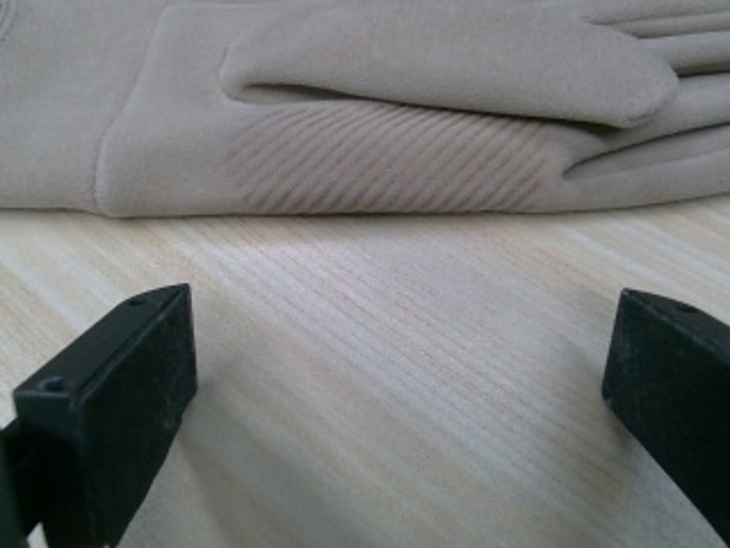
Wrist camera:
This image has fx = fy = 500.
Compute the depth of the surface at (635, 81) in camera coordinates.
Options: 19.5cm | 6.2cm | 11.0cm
11.0cm
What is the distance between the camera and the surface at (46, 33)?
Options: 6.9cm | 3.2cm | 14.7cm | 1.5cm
14.7cm
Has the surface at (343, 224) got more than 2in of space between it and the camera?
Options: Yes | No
Yes
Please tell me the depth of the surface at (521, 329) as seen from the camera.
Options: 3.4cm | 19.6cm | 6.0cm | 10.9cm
10.9cm
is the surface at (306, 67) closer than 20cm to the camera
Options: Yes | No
Yes
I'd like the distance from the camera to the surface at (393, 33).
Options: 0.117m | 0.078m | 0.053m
0.117m
